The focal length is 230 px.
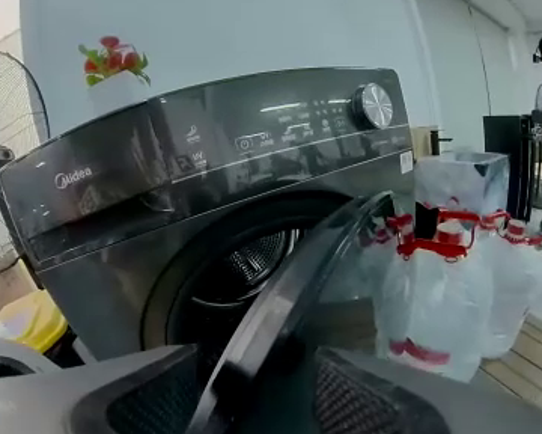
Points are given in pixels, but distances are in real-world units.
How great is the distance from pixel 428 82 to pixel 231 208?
5.946ft

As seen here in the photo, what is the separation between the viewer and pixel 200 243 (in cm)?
25.6

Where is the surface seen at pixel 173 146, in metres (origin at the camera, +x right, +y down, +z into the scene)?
(-0.101, -0.075, 0.224)

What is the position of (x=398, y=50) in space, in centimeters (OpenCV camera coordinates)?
(80.2, -105.1, 118.2)

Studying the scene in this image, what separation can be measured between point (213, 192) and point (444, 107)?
1971 mm

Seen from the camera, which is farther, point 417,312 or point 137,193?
point 417,312

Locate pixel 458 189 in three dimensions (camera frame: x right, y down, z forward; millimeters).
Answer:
(1013, -169, 1053)

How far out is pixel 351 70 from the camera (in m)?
0.29

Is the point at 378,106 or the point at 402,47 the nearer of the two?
the point at 378,106

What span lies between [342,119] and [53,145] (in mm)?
349

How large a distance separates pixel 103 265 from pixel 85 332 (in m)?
0.11

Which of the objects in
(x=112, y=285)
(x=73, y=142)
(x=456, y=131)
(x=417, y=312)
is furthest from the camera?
(x=456, y=131)

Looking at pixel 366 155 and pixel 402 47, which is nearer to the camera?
pixel 366 155

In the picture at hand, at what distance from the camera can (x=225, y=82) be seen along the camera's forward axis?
0.757 feet

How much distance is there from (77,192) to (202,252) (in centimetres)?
15.8

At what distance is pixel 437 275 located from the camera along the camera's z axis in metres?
0.40

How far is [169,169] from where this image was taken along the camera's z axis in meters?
0.23

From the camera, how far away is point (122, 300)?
236 millimetres

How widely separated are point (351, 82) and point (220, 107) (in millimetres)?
189

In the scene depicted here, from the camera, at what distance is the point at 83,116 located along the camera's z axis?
24.4cm

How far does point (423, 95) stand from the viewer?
1315mm

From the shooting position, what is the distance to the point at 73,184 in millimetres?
195

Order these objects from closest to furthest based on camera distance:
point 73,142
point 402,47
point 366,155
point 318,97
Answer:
point 73,142, point 318,97, point 366,155, point 402,47
